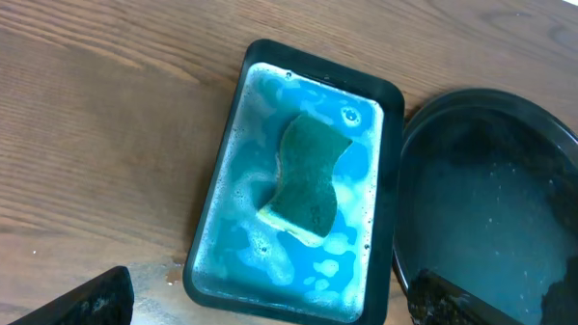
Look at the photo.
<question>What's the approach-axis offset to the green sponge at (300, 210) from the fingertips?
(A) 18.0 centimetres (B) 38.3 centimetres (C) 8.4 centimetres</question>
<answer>A</answer>
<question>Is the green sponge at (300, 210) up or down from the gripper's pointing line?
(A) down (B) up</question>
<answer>A</answer>
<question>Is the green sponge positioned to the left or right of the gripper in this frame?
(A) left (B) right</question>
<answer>B</answer>
